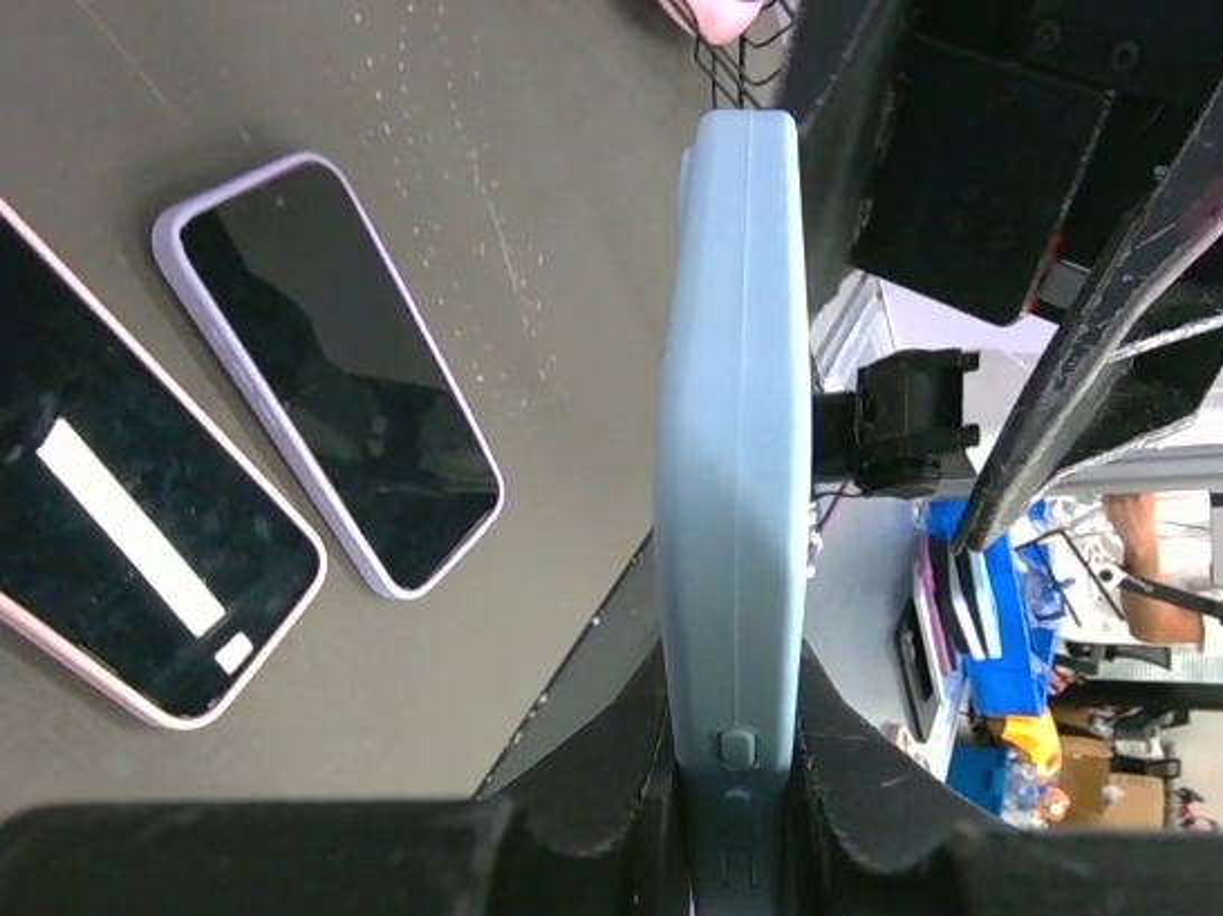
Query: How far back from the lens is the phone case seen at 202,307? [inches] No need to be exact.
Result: around 10 inches
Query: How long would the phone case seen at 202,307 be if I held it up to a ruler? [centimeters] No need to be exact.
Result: around 15 centimeters
